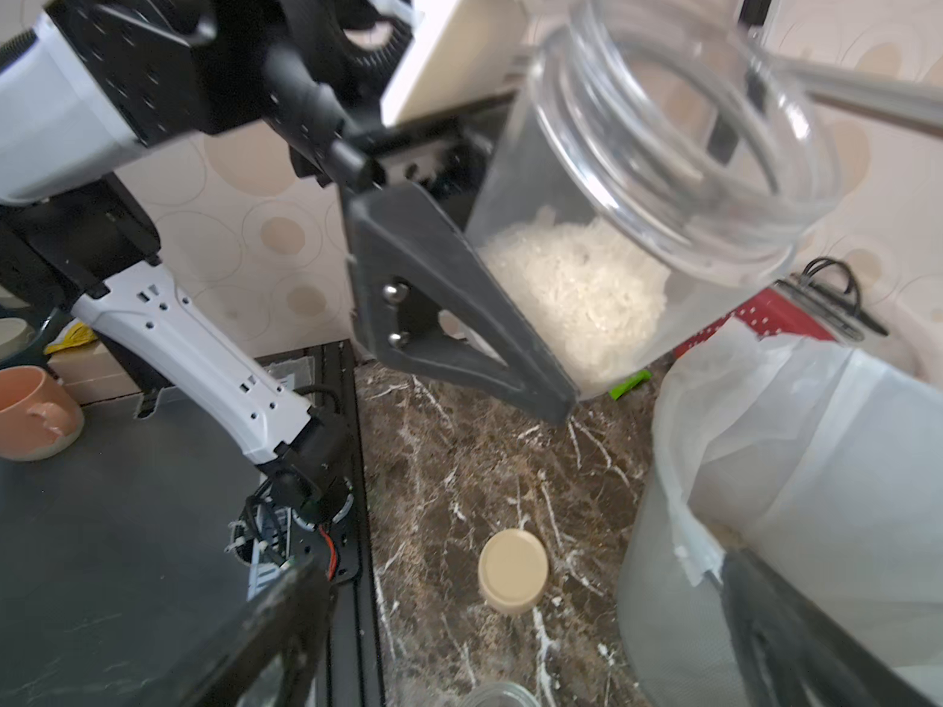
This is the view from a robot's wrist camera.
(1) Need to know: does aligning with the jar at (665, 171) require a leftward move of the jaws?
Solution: nope
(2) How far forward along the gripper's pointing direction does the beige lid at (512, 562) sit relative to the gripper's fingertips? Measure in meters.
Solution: 0.252 meters
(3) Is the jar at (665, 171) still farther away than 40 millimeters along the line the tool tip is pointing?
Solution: nope
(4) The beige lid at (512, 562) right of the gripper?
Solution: nope
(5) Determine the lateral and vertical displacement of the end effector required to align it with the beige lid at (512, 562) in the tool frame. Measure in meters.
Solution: left by 0.017 meters, then down by 0.334 meters
